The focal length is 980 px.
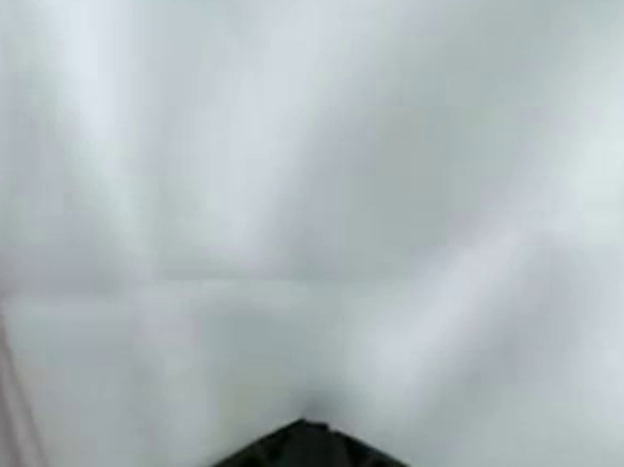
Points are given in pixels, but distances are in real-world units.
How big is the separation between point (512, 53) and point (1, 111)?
0.199ft

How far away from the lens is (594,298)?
11.9 centimetres

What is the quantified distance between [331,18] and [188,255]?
3.3 centimetres

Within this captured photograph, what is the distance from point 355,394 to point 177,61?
1.81 inches

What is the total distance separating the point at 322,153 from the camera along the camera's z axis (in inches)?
4.70

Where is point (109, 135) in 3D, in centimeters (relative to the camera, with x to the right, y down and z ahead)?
(-2.4, -1.2, 12.0)

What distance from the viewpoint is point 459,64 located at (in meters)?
0.116

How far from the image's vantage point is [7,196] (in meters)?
0.123

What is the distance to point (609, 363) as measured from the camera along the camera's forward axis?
4.71 inches

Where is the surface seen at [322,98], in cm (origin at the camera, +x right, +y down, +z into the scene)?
(0.1, -1.6, 11.8)

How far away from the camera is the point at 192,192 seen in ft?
0.396

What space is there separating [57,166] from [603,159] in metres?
0.066

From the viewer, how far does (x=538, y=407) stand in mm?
121

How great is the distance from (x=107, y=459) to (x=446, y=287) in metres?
0.049

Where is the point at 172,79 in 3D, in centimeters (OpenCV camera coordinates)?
(-1.6, -1.8, 11.9)

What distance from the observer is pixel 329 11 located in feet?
0.383

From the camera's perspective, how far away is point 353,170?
0.392 feet

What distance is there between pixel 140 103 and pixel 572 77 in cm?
5.1
